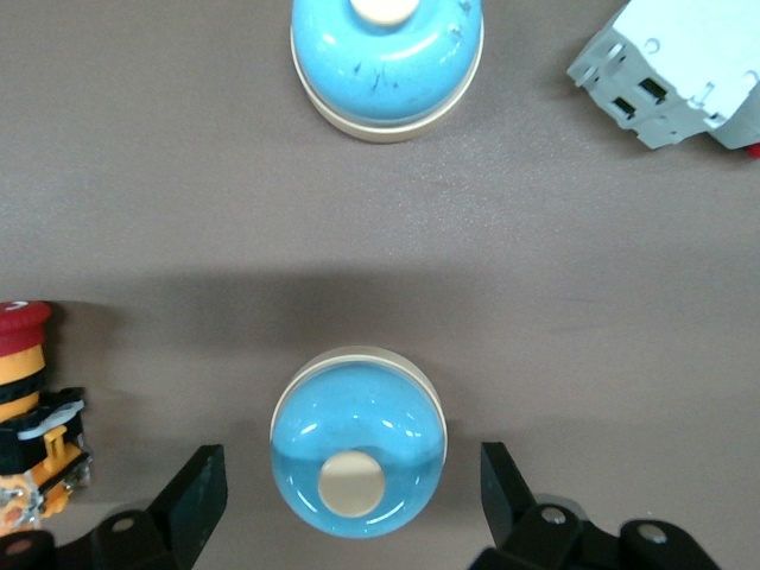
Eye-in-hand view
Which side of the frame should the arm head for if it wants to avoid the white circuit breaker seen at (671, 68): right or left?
left

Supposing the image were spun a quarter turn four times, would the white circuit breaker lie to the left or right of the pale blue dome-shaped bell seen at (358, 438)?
right

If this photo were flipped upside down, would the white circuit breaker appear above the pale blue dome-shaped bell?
no

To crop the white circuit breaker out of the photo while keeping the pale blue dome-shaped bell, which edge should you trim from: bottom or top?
top

